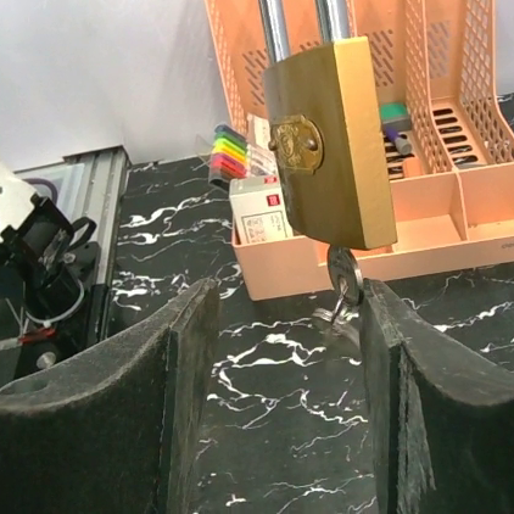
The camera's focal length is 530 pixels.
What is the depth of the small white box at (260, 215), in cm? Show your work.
Actual size ≈ 6.6 cm
Edge pixels: (253, 177), (265, 240)
Size in pixels = sqrt((265 - 253)^2 + (240 - 177)^2) = 64 px
Depth = focal length * actual size / size in pixels = 530 * 6.6 / 64 = 54.7 cm
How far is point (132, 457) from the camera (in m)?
0.084
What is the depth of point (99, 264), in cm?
65.3
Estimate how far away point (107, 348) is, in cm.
9.3
